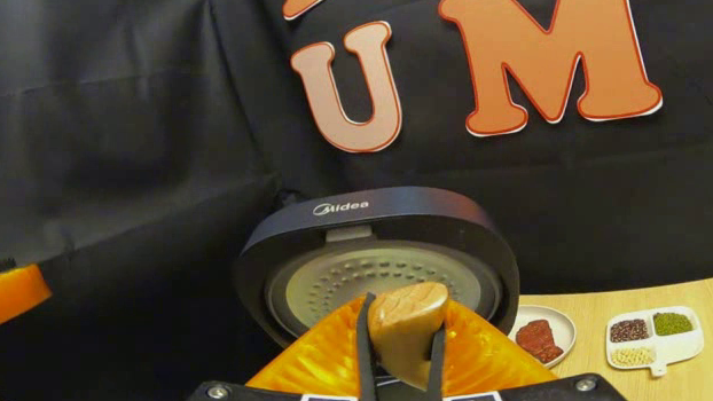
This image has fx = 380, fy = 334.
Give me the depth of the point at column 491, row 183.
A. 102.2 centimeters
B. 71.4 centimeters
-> B
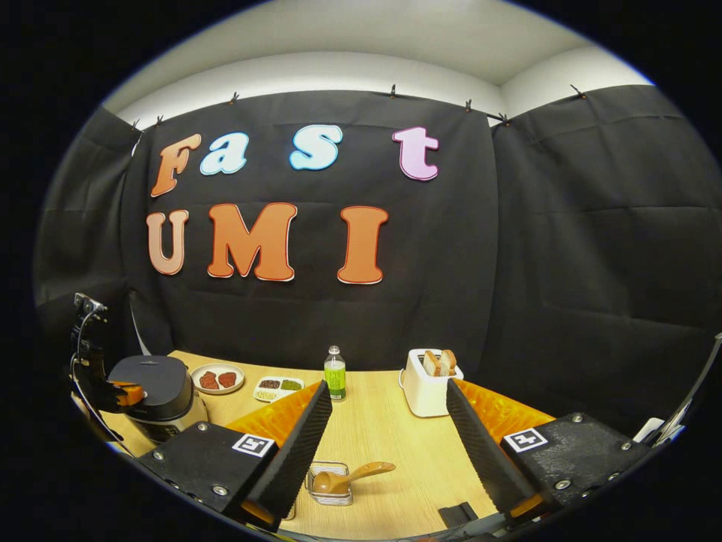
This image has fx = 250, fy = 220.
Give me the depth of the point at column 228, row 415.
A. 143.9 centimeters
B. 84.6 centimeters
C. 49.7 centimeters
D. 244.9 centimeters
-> C
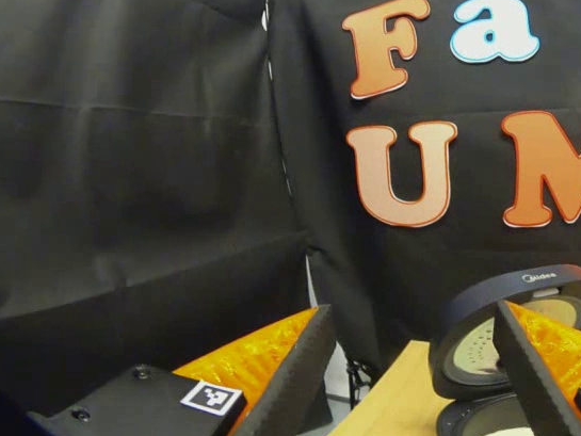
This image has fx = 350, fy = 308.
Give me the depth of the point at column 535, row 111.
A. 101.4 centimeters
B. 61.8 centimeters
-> B
